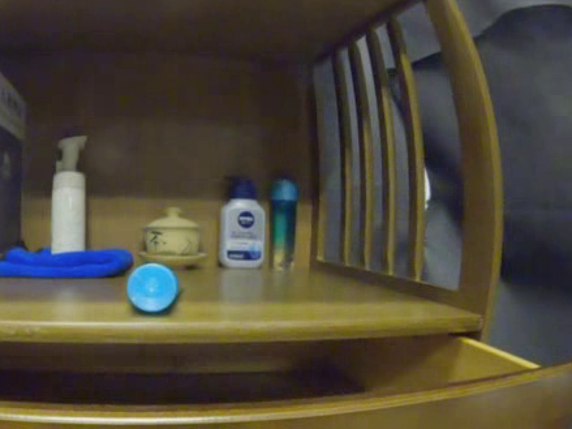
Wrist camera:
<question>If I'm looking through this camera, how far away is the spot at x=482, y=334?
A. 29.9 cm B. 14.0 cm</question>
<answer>A. 29.9 cm</answer>
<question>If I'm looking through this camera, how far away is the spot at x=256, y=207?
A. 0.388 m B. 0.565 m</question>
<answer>B. 0.565 m</answer>
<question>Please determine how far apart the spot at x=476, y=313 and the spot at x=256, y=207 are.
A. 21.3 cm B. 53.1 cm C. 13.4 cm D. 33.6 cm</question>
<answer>D. 33.6 cm</answer>
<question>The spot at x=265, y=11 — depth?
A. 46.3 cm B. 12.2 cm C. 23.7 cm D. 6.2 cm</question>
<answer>A. 46.3 cm</answer>
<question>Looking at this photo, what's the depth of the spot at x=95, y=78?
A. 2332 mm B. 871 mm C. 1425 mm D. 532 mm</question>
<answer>D. 532 mm</answer>
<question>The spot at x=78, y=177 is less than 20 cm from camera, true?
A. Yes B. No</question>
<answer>B. No</answer>
